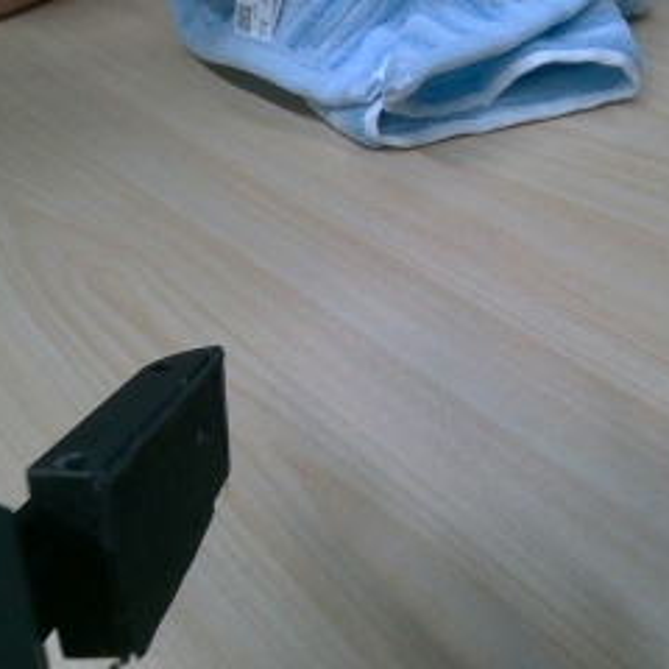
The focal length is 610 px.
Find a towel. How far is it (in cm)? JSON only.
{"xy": [416, 73], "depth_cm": 19.5}
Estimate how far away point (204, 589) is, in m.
0.129
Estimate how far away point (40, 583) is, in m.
0.063
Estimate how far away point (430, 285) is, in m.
0.177
